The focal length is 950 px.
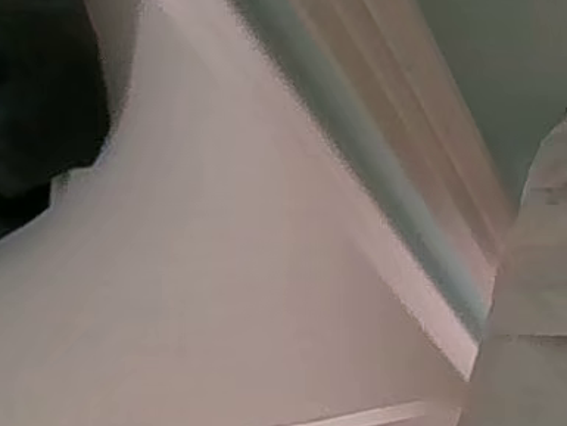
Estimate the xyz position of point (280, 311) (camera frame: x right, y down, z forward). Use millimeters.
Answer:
(0, 49, 489)

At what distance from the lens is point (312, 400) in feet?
1.498

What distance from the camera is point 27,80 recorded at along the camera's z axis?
539 millimetres

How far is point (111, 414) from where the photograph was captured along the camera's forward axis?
0.504 m

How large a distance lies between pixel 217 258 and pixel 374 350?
0.365 feet

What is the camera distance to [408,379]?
0.439m

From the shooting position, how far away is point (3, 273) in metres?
0.585

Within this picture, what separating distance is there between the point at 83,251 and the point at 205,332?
0.103 metres

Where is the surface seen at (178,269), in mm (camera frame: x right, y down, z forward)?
(-52, 30, 532)

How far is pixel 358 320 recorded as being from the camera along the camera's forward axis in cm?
46.7

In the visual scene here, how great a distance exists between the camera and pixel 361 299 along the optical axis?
47.1 centimetres

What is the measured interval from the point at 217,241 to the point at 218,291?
3.1cm

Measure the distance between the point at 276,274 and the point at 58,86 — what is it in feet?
0.533

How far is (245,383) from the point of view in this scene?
478 millimetres

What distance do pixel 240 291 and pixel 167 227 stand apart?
0.222 feet

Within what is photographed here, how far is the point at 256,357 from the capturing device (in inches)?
18.99

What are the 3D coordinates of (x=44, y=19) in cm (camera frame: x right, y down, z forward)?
(-12.5, -10.5, 56.1)
